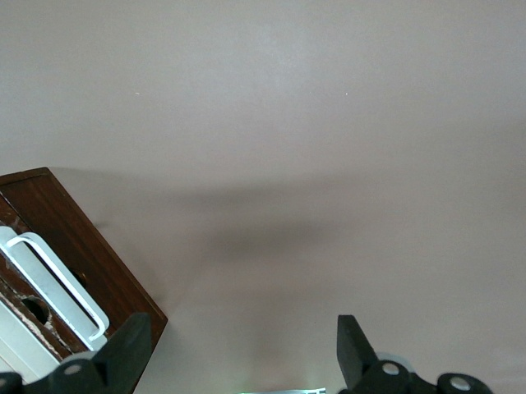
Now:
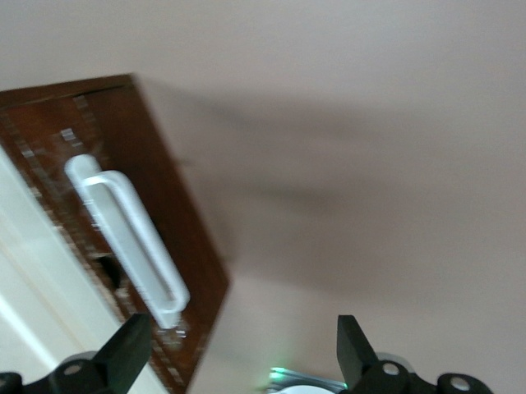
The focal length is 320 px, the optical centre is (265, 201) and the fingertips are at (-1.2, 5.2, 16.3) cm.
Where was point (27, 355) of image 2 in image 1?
out of view
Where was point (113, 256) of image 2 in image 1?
[35, 297]
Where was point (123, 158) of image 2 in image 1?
[41, 227]
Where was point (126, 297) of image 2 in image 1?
[50, 328]
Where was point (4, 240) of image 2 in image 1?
out of view
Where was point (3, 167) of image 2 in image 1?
out of view
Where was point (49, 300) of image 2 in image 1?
out of view
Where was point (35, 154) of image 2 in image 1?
out of view
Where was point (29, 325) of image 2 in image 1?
out of view
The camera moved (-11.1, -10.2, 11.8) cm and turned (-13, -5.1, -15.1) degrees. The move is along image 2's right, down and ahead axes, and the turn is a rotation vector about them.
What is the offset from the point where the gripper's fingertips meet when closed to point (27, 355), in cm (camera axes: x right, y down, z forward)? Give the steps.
Match in image 1: out of view, so can't triangulate
Estimated depth ≈ 28.2 cm
Right of the camera = (x - centre x) · depth / focal length = (27 - 265) · 28.2 / 320 = -21.0 cm
Down from the camera = (y - centre y) · depth / focal length = (355 - 201) · 28.2 / 320 = 13.6 cm
Offset = (right, down, depth) - fingertips = (-21.0, 13.6, 28.2) - (-1.2, 5.2, 16.3) = (-19.8, 8.4, 11.9) cm
Between the fingers? no
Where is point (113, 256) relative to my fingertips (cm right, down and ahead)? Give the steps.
Match in image 1: (35, 297)
Lens distortion: small
Corrected for the turn = (35, 297) rotated by (13, 5.1, 15.1) degrees = (73, 165)
Shift in y = 165 - 256 = -91 px
Pixels from centre = 165 - 201 = -36 px
Depth = (focal length · move down - pixels from centre · move ahead) / shift = (320 · (-10.2) - (-36) · 11.8) / (-91) = (-3264 - (-424.8)) / (-91) = -2839.2 / (-91) = 31.2 cm
Right of the camera ≈ -15.0 cm
Down from the camera ≈ 5.4 cm
Offset = (right, down, depth) - fingertips = (-15.0, 5.4, 31.2) - (-1.2, 5.2, 16.3) = (-13.8, 0.2, 14.9) cm
Between the fingers? no
